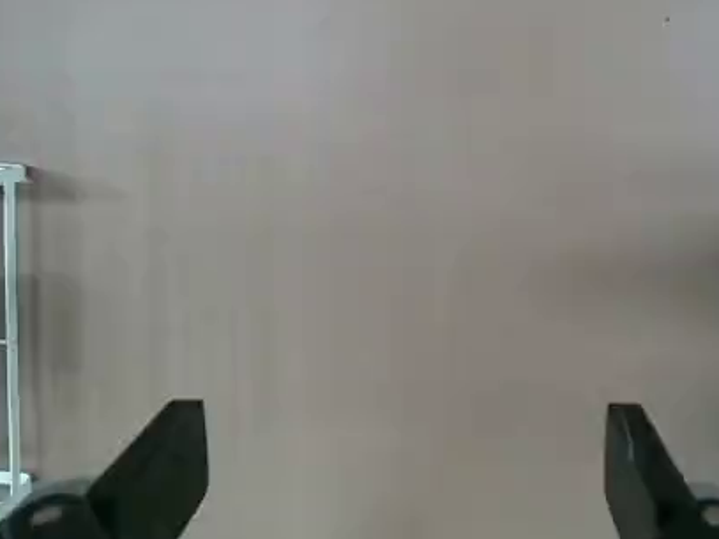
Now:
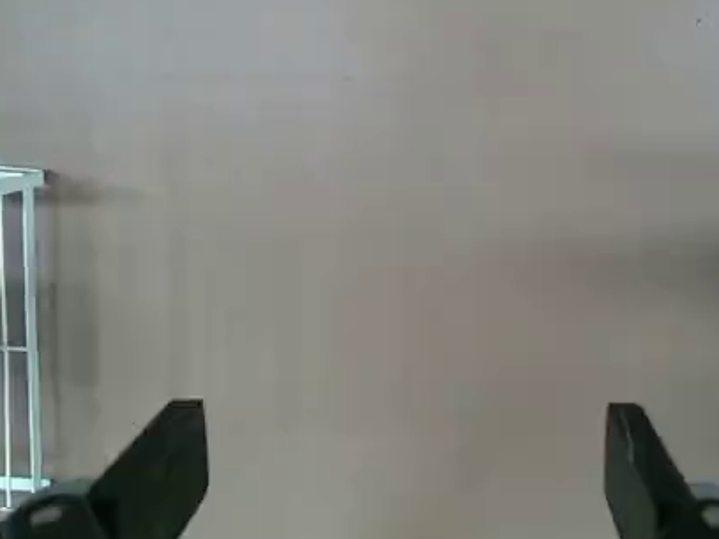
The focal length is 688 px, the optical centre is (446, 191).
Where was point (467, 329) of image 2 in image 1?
[442, 326]
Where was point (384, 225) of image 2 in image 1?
[360, 222]
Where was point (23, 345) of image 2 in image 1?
[3, 338]
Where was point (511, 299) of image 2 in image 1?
[486, 297]
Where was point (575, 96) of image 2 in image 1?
[549, 96]
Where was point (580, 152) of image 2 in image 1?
[554, 152]
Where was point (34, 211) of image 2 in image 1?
[15, 205]
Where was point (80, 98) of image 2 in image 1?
[62, 94]
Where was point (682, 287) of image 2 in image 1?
[655, 286]
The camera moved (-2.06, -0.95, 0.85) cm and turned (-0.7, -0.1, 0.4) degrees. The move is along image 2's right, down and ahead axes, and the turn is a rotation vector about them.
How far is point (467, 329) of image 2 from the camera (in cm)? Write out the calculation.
Match in image 1: (442, 326)
Lens distortion: small
Without the rotation = (442, 326) rotated by (0.7, 0.1, -0.4) degrees = (444, 317)
Parallax in x = 444 − 467 = -23 px
Pixels from centre = 444 − 446 = -2 px
Depth = (focal length × move right − pixels from centre × move ahead) / parallax = (688 × (-2.06) − (-2) × 0.85) / (-23) = (-1417.28 − (-1.7)) / (-23) = -1415.58 / (-23) = 61.5 cm
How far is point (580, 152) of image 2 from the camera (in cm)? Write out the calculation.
Match in image 1: (554, 152)
Lens distortion: small
Without the rotation = (554, 152) rotated by (0.7, 0.1, -0.4) degrees = (555, 143)
Parallax in x = 555 − 580 = -25 px
Pixels from centre = 555 − 446 = 109 px
Depth = (focal length × move right − pixels from centre × move ahead) / parallax = (688 × (-2.06) − 109 × 0.85) / (-25) = (-1417.28 − 92.65) / (-25) = -1509.93 / (-25) = 60.4 cm
